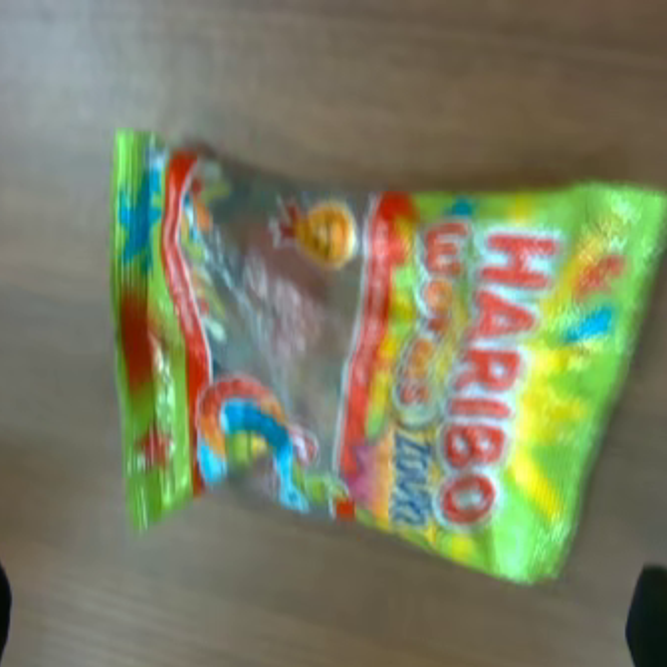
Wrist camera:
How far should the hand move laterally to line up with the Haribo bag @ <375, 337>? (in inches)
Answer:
About 0.8 inches to the right, I think.
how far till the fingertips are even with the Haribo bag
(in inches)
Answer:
About 6.0 inches.
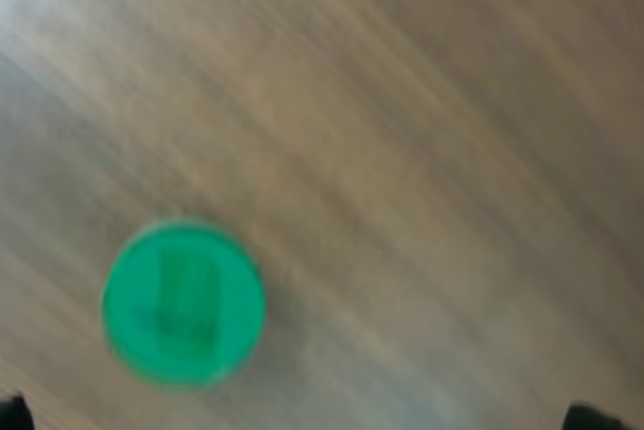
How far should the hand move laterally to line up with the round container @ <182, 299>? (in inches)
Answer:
About 2.4 inches to the left, I think.
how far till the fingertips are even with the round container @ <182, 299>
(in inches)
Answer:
About 6.8 inches.
